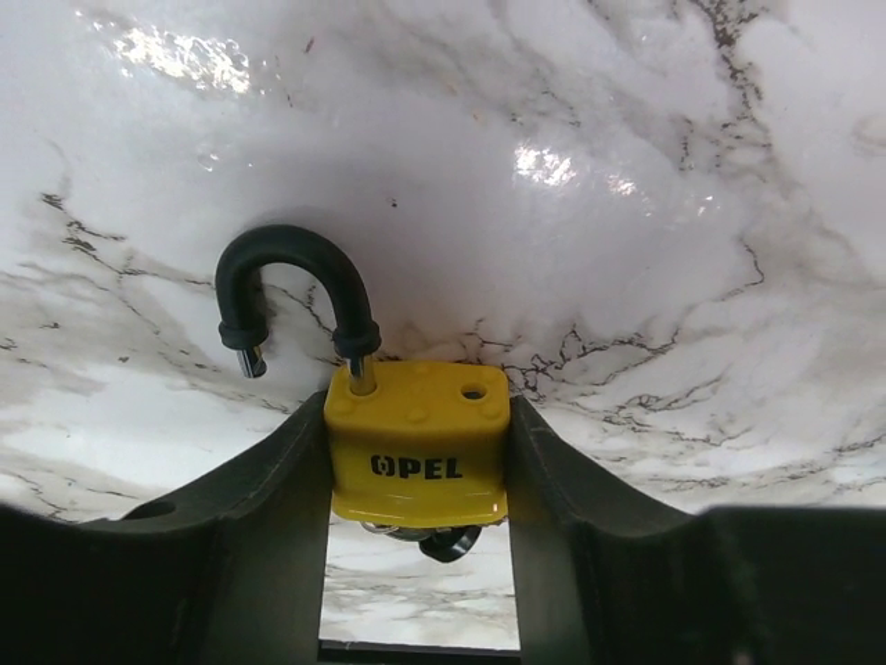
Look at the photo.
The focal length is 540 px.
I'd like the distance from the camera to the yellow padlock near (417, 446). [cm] Its depth is about 12.3 cm.
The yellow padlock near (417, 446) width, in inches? It's about 1.6 in across.
